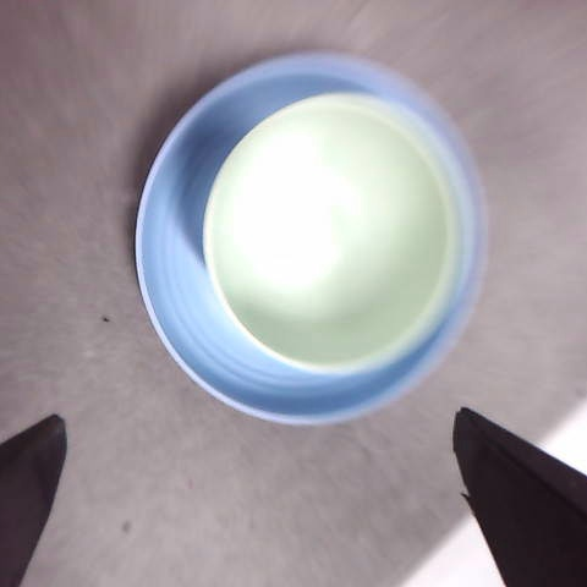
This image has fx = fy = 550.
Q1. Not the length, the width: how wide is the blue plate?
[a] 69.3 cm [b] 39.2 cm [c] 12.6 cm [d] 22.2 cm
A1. d

